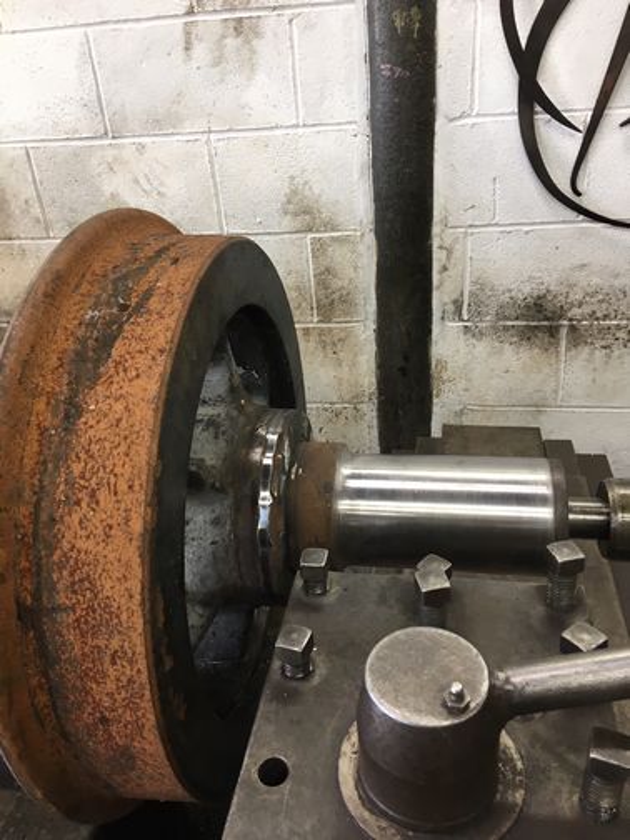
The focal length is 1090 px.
Prompt: What is the maximum extent of the cinder block located at <197, 75> in m?
Response: 0.4 metres

Prompt: From where this photo was taken, how far away is the cinder block located at <197, 75> in m?
Response: 2.2 metres

